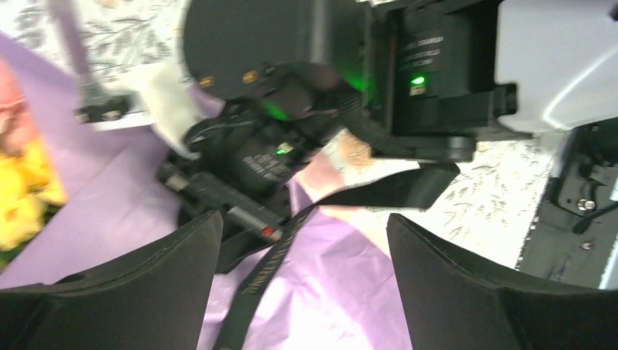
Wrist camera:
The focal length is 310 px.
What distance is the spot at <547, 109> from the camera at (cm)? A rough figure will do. 12 centimetres.
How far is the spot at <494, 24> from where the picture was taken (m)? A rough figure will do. 0.13 metres.
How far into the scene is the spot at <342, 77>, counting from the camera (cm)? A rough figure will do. 12 centimetres.
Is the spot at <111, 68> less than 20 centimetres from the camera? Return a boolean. False
